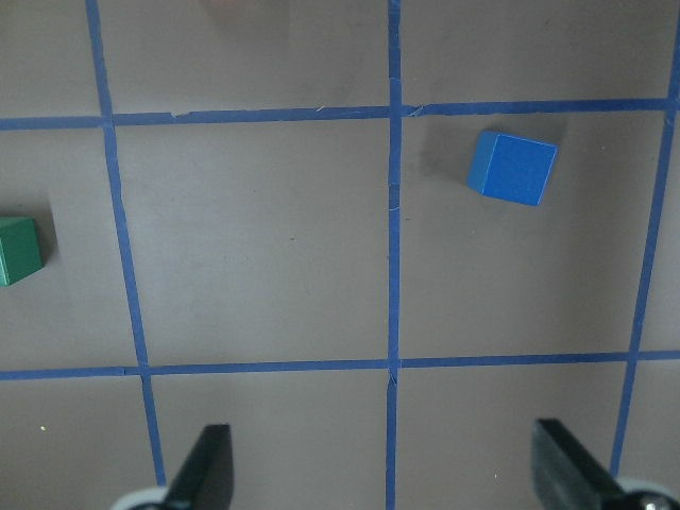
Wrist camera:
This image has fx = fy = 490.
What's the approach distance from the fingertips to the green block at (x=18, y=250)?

0.267 m.

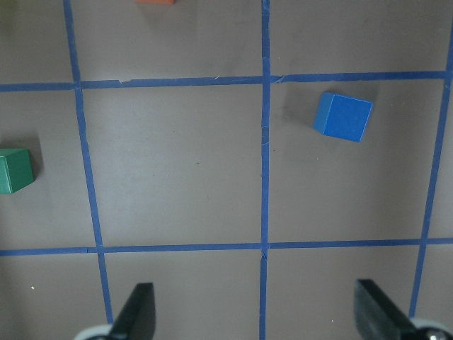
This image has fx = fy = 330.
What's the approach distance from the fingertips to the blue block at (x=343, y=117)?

0.242 m.

